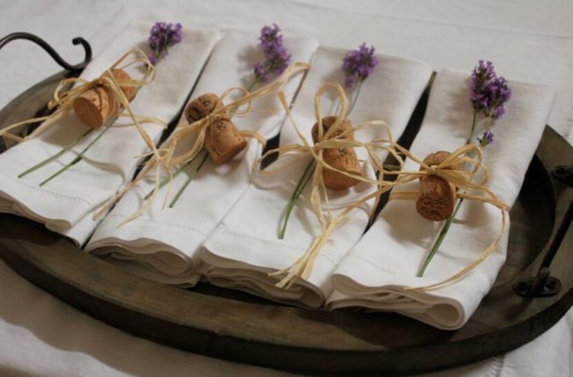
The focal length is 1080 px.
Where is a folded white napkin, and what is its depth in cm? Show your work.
Pixel: (273, 192)
Opposite edges: (242, 289), (395, 57)
Apparent size = sqrt((395 - 242)**2 + (289 - 57)**2) = 278 px
True size ~ 16.8 cm
Distance from the camera = focal length * true size / apparent size = 1080 * 16.8 / 278 = 65.3 cm
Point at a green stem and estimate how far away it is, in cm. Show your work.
Pixel: (449, 218)
Opposite edges: (420, 276), (477, 112)
Apparent size = sqrt((477 - 420)**2 + (276 - 112)**2) = 174 px
True size ~ 10.1 cm
Distance from the camera = focal length * true size / apparent size = 1080 * 10.1 / 174 = 62.7 cm
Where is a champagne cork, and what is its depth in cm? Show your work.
Pixel: (338, 157)
Opposite edges: (331, 116), (344, 188)
Apparent size = sqrt((344 - 331)**2 + (188 - 116)**2) = 73 px
True size ~ 4.5 cm
Distance from the camera = focal length * true size / apparent size = 1080 * 4.5 / 73 = 66.6 cm
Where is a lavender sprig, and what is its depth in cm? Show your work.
Pixel: (493, 110)
Opposite edges: (421, 275), (491, 64)
Apparent size = sqrt((491 - 421)**2 + (275 - 64)**2) = 222 px
True size ~ 14.6 cm
Distance from the camera = focal length * true size / apparent size = 1080 * 14.6 / 222 = 71.0 cm
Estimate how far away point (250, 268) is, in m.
0.624
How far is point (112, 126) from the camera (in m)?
0.736
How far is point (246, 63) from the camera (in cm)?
78.4
